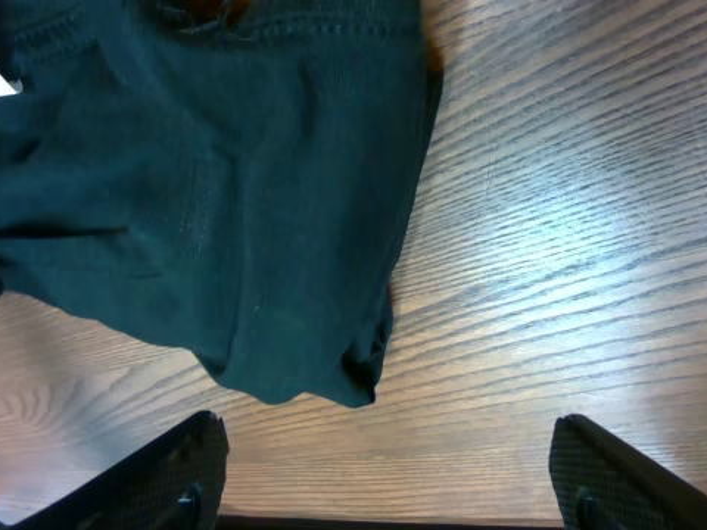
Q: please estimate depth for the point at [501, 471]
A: 284 mm.
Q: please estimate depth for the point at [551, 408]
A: 235 mm.
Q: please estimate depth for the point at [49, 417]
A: 470 mm.
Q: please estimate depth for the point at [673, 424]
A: 214 mm.
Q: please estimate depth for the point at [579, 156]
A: 155 mm.
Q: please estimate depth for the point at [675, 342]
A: 186 mm.
